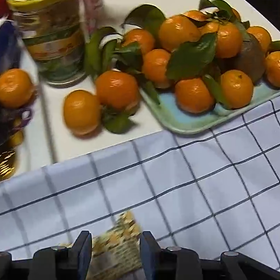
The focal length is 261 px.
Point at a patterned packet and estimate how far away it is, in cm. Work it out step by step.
Pixel: (114, 255)
Edges: (94, 237), (120, 277)
Size in the image = sqrt((120 - 94)**2 + (277 - 237)**2) = 48 px
Actual size ~ 3.7 cm
Distance = focal length * actual size / size in the image = 261 * 3.7 / 48 = 20.1 cm
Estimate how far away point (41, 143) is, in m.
0.240
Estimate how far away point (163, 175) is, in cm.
23.3
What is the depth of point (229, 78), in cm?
22.9
